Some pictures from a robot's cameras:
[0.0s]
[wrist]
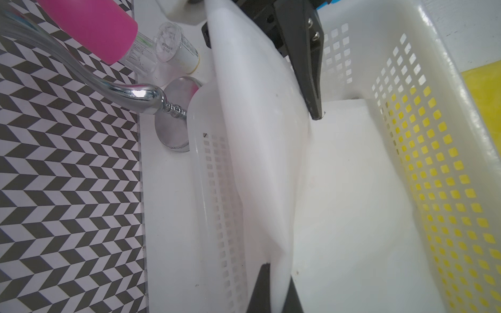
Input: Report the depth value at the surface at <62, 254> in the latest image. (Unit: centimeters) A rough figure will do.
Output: 32 centimeters
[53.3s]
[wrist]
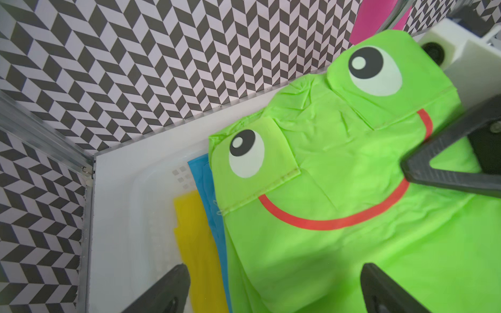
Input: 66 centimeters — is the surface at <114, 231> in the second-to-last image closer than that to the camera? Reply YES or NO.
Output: YES
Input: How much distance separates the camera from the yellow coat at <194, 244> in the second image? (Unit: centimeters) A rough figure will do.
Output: 28 centimeters
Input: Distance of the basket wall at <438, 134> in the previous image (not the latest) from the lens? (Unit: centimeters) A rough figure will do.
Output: 17 centimeters
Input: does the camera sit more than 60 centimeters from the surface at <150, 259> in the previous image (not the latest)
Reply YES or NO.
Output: NO
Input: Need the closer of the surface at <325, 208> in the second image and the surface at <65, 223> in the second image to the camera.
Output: the surface at <325, 208> in the second image
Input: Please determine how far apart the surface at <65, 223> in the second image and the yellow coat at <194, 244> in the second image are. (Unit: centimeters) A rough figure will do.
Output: 26 centimeters
